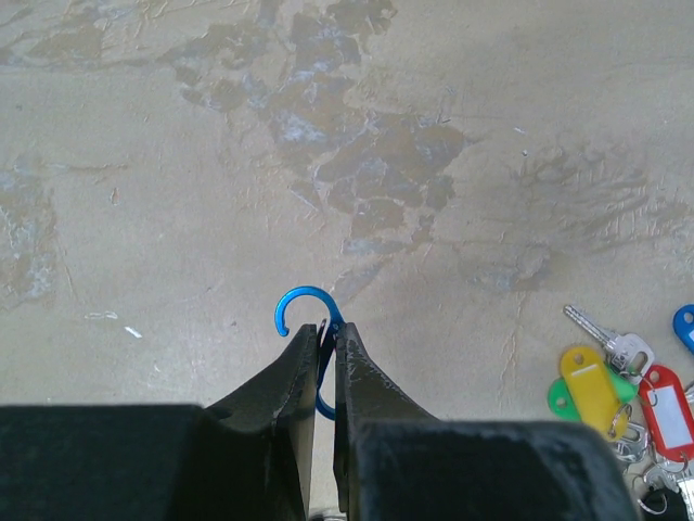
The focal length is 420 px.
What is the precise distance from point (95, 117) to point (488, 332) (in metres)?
0.242

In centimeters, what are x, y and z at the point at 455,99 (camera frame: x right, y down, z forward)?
(5.7, -9.1, 23.1)

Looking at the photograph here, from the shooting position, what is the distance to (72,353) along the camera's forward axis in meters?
0.220

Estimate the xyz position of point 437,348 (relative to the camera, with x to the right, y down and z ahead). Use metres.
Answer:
(0.045, 0.045, 0.222)

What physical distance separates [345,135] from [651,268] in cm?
18.1

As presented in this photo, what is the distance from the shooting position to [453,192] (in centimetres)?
22.8

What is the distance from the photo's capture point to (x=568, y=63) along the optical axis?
0.233m

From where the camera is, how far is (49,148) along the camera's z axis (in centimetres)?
22.7

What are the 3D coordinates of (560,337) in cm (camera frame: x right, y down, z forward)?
(11.1, 3.9, 22.3)

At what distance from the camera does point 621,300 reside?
0.737 feet

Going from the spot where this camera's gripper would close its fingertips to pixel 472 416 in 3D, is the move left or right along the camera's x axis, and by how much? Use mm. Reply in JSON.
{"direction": "right", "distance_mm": 18}

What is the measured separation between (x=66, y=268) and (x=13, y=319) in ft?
0.125

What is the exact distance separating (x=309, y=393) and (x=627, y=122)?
0.240 m

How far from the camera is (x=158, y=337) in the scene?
0.221 metres

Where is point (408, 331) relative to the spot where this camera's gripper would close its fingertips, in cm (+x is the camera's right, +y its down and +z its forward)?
(3.8, 1.1, 7.4)

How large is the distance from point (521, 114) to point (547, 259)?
0.266 feet

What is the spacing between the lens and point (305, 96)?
23.1cm

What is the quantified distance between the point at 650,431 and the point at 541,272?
0.099 metres

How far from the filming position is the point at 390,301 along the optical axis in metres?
0.224

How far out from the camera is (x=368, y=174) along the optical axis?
0.228 m

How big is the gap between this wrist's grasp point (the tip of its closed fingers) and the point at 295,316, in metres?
0.077

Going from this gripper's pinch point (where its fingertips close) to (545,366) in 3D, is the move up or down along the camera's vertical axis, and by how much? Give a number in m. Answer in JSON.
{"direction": "down", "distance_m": 0.029}
